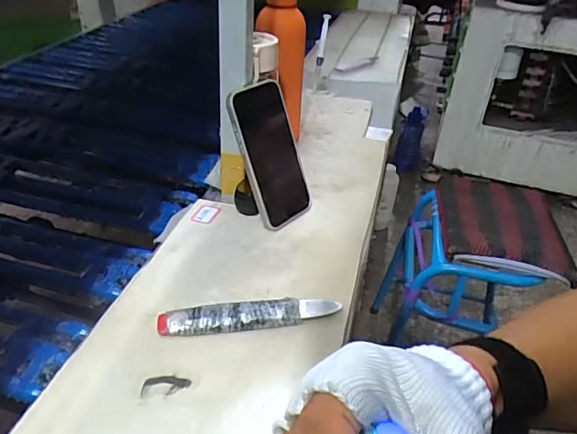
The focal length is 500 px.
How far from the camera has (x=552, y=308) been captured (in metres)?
0.351

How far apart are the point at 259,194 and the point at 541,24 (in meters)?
1.603

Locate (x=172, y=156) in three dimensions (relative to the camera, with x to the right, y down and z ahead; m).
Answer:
(-0.196, -0.103, 0.839)

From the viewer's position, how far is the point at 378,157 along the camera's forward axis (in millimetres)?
724

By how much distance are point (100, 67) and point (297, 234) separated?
820mm

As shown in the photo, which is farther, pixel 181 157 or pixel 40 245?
pixel 181 157

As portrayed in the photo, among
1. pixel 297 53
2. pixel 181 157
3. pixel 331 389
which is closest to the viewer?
pixel 331 389

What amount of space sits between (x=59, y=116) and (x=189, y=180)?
34.2cm

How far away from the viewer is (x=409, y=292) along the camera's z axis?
3.217 feet

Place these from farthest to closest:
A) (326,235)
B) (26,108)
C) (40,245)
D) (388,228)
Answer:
(388,228)
(26,108)
(40,245)
(326,235)

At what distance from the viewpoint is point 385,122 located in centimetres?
101.7

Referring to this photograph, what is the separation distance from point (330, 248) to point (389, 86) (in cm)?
60.3

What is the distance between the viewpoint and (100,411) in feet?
1.236

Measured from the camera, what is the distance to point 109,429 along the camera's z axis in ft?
1.198

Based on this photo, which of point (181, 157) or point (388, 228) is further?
point (388, 228)

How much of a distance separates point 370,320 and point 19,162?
1.011 m

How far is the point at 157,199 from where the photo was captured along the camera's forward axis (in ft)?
2.385

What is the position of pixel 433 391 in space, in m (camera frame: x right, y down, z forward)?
(0.070, 0.085, 0.241)

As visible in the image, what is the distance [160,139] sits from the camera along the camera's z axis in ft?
2.916

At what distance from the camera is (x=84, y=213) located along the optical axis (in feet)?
2.395

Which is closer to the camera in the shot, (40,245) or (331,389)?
(331,389)

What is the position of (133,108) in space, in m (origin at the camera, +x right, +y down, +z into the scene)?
(-0.319, -0.222, 1.019)

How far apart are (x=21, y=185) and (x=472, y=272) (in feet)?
2.554
